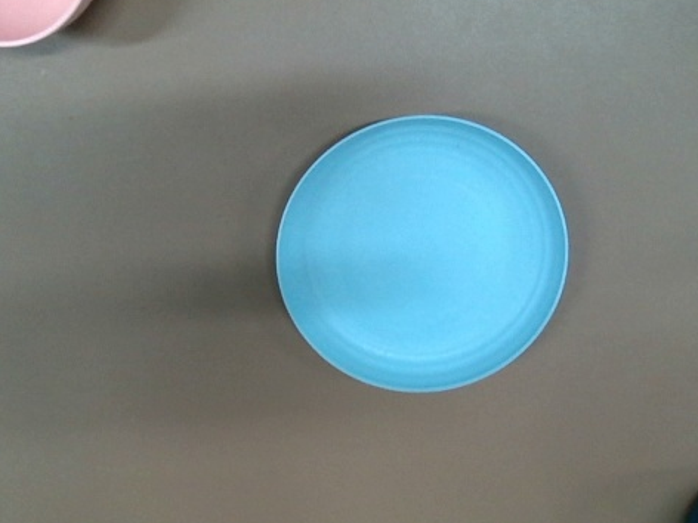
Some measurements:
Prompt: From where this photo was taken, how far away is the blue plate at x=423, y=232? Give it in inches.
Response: 15.8 in.

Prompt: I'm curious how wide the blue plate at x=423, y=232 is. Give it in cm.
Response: 20.0 cm.

